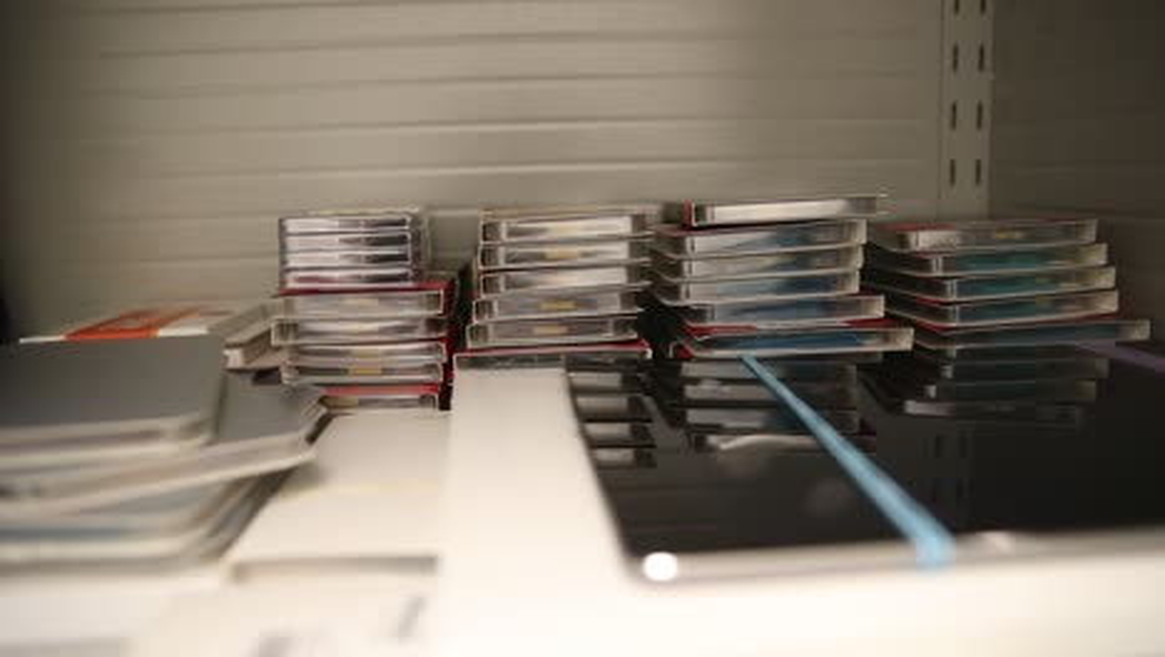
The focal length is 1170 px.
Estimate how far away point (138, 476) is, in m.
0.520
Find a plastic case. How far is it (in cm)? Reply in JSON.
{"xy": [994, 284], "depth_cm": 72.5}
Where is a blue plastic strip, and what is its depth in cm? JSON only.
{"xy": [870, 479], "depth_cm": 50.9}
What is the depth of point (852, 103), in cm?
85.0
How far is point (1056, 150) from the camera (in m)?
0.793
